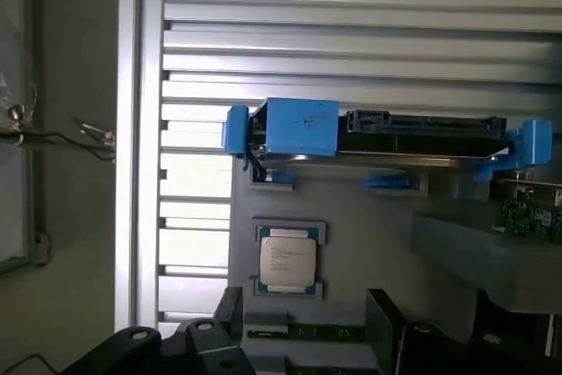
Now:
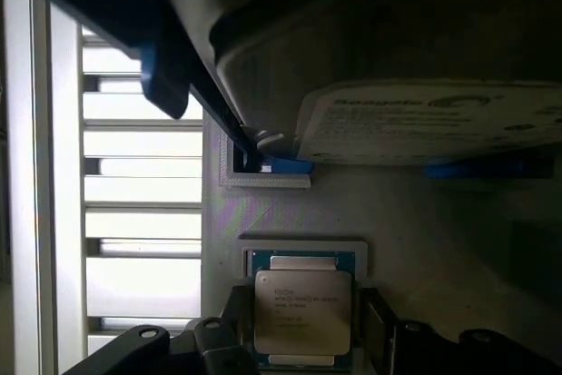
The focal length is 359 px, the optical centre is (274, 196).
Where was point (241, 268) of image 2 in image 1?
[253, 235]
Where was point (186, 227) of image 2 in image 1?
[221, 212]
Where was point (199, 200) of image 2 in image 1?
[229, 196]
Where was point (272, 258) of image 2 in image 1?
[271, 230]
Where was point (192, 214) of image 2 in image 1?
[225, 204]
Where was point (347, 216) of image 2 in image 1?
[315, 207]
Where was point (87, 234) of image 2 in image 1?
[160, 215]
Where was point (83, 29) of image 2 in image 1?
[163, 93]
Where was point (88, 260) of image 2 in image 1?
[160, 230]
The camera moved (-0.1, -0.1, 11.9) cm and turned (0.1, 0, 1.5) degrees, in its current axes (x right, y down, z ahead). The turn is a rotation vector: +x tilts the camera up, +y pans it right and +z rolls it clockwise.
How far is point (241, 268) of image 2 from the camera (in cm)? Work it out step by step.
Same point in image 1: (253, 235)
Lens distortion: small
Without the rotation = (253, 235) rotated by (-0.1, 0, -1.5) degrees = (254, 236)
Disparity in y = 236 − 268 = -32 px
Pixels from centre = 236 − 196 = 40 px
Depth = (focal length × move down − pixels from centre × move ahead) / disparity = (359 × (-0.1) − 40 × 11.9) / (-32) = (-35.9 − 476) / (-32) = -511.9 / (-32) = 16.0 cm
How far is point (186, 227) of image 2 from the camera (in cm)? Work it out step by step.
Same point in image 1: (221, 212)
Lens distortion: small
Without the rotation = (221, 212) rotated by (-0.1, 0, -1.5) degrees = (221, 214)
Disparity in x = 221 − 186 = 35 px
Pixels from centre = 221 − 274 = -53 px
Depth = (focal length × move right − pixels from centre × move ahead) / disparity = (359 × (-0.1) − (-53) × 11.9) / 35 = (-35.9 − (-630.7)) / 35 = 594.8 / 35 = 17.0 cm
